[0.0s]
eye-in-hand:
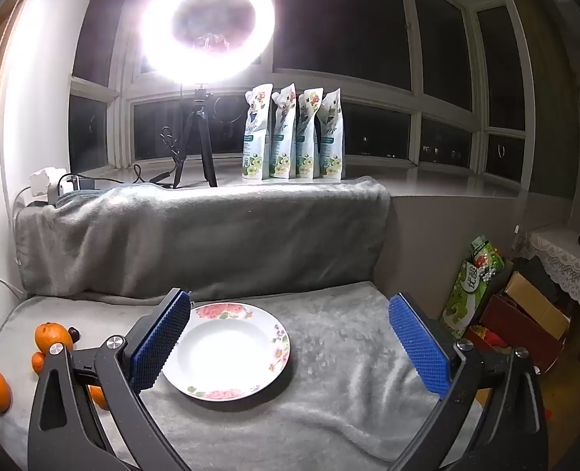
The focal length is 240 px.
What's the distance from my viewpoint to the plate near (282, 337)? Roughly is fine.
31 centimeters.
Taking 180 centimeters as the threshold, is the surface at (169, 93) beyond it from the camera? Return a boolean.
False
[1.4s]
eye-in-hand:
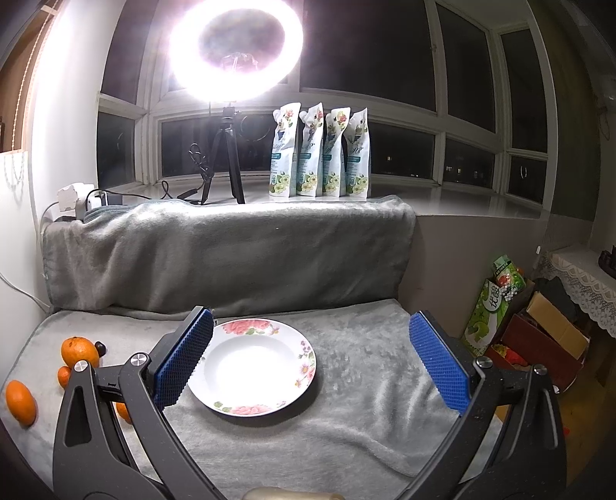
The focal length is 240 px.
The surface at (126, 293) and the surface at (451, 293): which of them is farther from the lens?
The surface at (451, 293).
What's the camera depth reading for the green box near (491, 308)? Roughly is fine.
52 centimeters.
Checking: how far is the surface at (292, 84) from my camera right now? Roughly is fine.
94 centimeters.
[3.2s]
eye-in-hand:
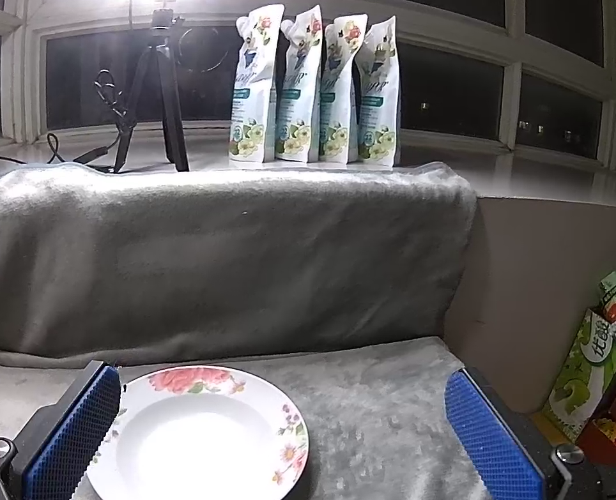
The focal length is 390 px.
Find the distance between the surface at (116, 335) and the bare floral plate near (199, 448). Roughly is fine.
16 centimeters.
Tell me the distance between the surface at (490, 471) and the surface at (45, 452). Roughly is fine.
11 centimeters.
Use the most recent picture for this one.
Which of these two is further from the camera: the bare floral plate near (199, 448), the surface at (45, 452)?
The bare floral plate near (199, 448).
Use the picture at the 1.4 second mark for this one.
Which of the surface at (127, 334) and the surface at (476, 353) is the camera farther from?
The surface at (476, 353).
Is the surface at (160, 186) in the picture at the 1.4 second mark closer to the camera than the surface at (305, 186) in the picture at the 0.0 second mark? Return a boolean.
False
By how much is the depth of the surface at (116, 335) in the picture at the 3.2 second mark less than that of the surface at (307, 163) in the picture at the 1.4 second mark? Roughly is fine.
16 centimeters.
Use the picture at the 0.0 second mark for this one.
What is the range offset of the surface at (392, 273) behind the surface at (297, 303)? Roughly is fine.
10 centimeters.
